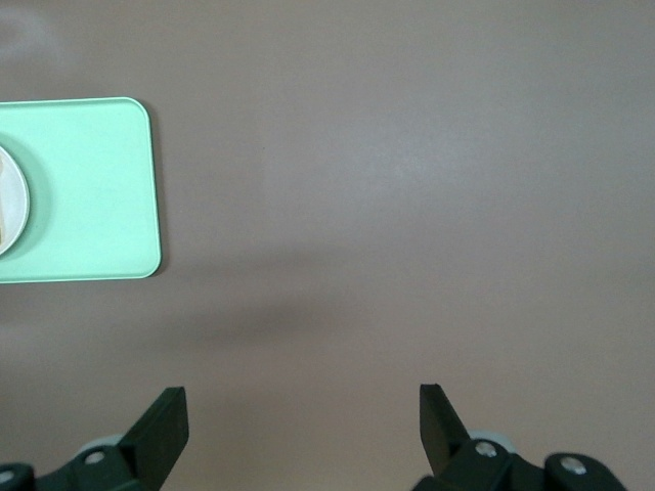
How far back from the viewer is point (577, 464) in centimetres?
9.3

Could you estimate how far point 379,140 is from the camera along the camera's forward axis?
57.4cm

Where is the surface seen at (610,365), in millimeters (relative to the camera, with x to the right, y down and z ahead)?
(431, 182, 602)

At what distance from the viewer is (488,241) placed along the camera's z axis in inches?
23.08

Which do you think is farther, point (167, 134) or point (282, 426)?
point (282, 426)

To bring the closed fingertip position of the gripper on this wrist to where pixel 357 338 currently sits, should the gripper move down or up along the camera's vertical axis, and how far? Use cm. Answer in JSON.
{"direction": "down", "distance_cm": 7.9}

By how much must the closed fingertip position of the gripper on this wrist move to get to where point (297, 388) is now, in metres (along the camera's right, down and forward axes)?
(-0.040, 0.160, 0.453)

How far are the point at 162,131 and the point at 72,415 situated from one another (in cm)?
47.5

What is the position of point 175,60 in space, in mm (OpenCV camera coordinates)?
(-223, -269, 568)

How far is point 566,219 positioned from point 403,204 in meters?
0.24

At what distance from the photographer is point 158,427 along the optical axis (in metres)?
0.12

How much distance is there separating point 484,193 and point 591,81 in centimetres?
21.5

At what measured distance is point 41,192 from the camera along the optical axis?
588 mm

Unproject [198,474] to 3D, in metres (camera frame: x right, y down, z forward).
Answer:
(-0.214, 0.368, 0.636)

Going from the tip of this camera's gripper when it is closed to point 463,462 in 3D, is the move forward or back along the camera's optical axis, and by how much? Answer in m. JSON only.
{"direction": "back", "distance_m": 0.065}

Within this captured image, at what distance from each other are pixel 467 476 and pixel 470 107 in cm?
56.3

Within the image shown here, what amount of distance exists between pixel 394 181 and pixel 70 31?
51.7 cm

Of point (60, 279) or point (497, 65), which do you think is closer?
point (497, 65)

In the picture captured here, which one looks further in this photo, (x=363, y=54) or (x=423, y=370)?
(x=423, y=370)

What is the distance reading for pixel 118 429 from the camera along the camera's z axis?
629 mm

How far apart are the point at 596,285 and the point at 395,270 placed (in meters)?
0.30

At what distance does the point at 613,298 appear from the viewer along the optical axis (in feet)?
1.94

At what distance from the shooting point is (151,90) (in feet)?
1.88

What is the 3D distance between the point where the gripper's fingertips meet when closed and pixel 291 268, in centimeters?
43.7

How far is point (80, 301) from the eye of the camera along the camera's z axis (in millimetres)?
609
